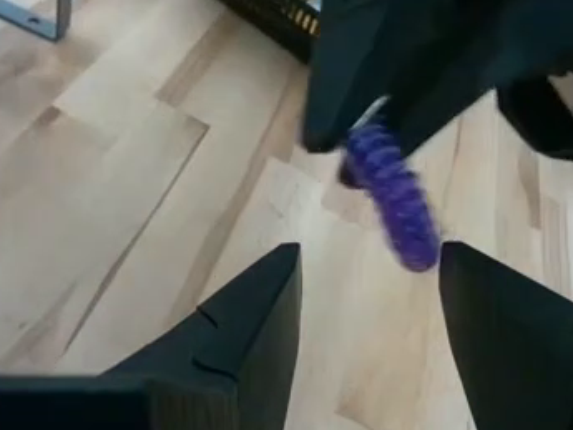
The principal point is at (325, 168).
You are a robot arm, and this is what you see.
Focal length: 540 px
Query: Quick one: the purple coil relative to the gripper fingertips, in centimeters, axes x right, y up, z backward?
Result: (0.3, 1.8, -1.2)
